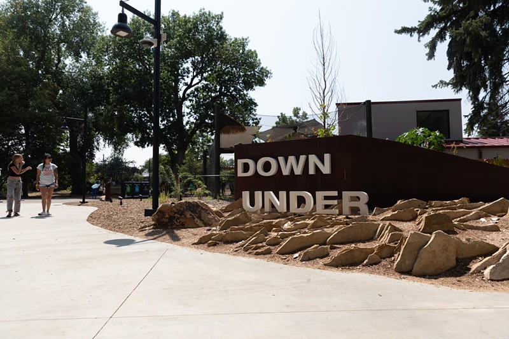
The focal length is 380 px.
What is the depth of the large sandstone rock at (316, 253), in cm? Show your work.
Edge pixels: (301, 255), (329, 249)
Actual size ≈ 40.1 cm
Apparent size = √((329 − 301)² + (255 − 249)²) = 29 px
Distance = focal length × actual size / apparent size = 380 × 40.1 / 29 = 525.4 cm
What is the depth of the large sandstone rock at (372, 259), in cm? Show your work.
Edge pixels: (362, 264), (381, 260)
Actual size ≈ 25.5 cm
Apparent size = √((381 − 362)² + (264 − 260)²) = 19 px
Distance = focal length × actual size / apparent size = 380 × 25.5 / 19 = 510.0 cm
